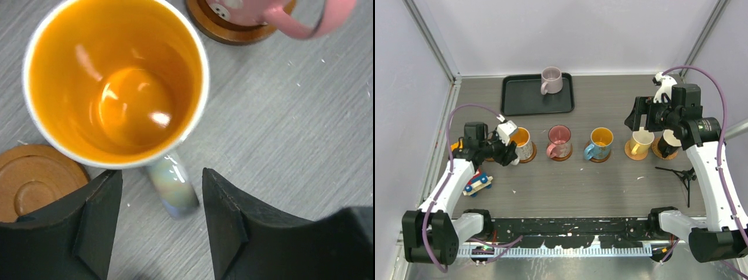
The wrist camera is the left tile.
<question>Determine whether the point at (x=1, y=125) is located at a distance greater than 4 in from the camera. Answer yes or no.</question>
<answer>Yes.</answer>
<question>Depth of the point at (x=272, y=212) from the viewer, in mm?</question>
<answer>Around 84 mm.</answer>
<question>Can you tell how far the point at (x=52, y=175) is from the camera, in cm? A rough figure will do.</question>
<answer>Depth: 23 cm.</answer>
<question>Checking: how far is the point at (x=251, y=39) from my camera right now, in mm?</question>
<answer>That's 245 mm.</answer>
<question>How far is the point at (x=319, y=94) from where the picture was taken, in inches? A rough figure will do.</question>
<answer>The point at (x=319, y=94) sits about 10 in away.</answer>
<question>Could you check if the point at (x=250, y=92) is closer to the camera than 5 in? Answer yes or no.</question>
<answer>No.</answer>
